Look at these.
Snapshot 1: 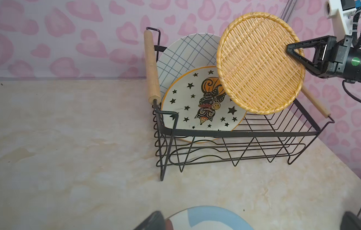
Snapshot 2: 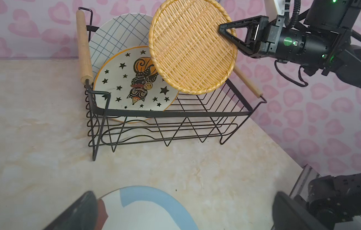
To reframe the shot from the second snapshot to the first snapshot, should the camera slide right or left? Left.
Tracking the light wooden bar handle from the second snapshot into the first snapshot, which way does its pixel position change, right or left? Right.
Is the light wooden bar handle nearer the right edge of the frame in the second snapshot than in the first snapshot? No.
